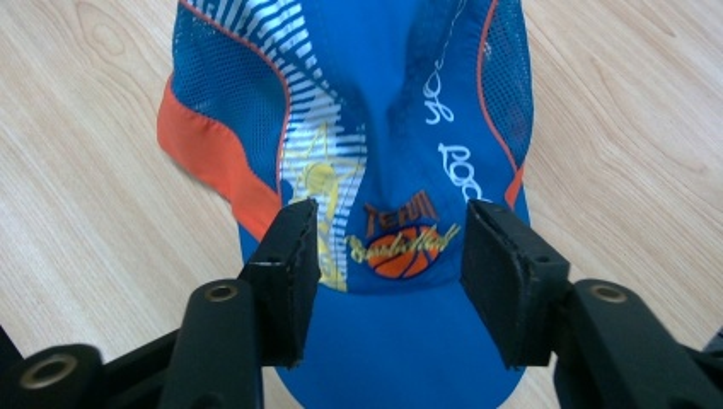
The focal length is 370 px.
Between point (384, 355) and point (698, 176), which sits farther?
point (698, 176)

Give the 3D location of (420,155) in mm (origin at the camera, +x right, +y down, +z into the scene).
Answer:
(23, -19, 139)

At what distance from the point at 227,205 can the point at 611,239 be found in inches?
8.67

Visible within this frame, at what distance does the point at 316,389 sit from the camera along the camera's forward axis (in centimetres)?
18.3

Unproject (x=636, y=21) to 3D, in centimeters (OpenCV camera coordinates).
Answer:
(18.4, -12.2, 24.4)

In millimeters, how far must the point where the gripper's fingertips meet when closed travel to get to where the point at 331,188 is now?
36

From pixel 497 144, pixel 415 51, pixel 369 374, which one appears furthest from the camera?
pixel 369 374

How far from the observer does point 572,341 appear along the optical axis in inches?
2.60

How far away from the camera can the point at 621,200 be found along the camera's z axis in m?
0.218

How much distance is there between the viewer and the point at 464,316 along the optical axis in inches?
7.60

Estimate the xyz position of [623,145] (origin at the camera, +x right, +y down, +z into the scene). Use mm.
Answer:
(162, -37, 225)

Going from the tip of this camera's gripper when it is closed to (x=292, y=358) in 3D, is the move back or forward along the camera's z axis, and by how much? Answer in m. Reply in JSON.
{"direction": "back", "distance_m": 0.034}

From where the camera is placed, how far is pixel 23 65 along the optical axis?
215mm

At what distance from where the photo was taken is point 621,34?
0.790 ft

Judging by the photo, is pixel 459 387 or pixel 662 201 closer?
pixel 459 387

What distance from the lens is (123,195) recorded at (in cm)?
20.3

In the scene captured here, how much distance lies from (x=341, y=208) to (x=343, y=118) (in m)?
0.033

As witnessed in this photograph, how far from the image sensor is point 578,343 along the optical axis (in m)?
0.062

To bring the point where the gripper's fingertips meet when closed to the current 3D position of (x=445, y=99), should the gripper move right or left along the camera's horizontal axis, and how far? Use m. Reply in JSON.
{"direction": "right", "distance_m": 0.025}

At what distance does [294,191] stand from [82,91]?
162 millimetres

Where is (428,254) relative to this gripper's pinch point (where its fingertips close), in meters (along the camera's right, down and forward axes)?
(0.018, 0.011, 0.033)

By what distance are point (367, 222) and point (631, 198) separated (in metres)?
0.182

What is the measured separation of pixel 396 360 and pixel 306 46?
0.497 ft

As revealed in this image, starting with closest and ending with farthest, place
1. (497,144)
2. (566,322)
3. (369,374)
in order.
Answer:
1. (566,322)
2. (497,144)
3. (369,374)

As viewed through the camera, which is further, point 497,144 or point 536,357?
point 497,144

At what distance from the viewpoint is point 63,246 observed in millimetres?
196

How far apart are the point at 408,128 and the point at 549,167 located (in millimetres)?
126
